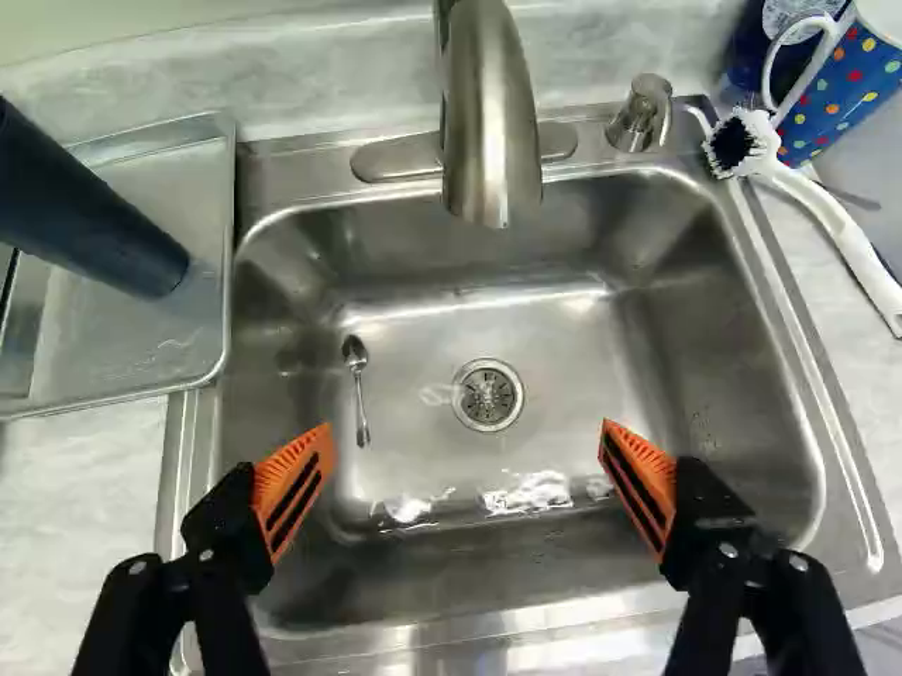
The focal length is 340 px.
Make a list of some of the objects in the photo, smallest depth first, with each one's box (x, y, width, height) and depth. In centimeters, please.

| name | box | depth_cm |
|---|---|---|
| silver faucet | [434, 0, 109, 228] | 15.1 |
| metal tray | [0, 113, 235, 307] | 31.0 |
| blue soap bottle | [724, 0, 126, 104] | 33.5 |
| white dish brush | [703, 107, 199, 231] | 34.5 |
| silver faucet | [605, 73, 67, 79] | 35.8 |
| metal spoon | [341, 335, 30, 113] | 53.0 |
| stainless steel sink | [158, 97, 744, 576] | 53.5 |

